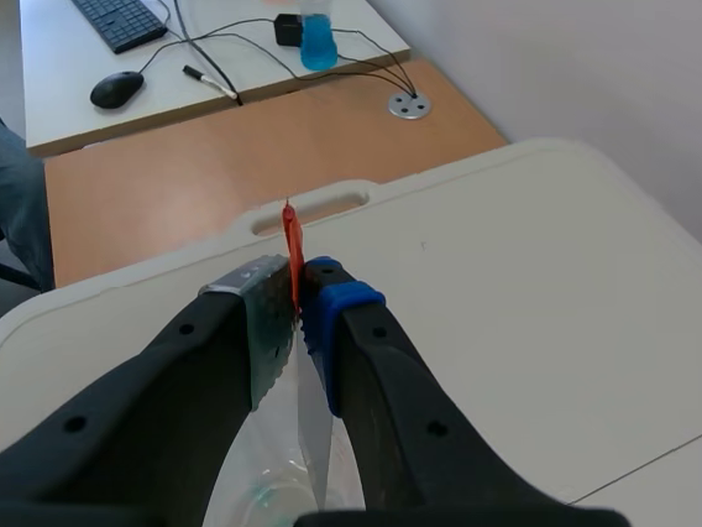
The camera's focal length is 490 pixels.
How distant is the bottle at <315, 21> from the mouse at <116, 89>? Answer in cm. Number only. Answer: 36.1
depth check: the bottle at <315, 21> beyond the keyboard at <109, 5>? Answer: no
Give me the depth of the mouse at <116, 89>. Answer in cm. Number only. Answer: 81.5
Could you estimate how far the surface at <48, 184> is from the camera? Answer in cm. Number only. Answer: 72.8
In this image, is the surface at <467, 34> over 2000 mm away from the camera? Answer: no
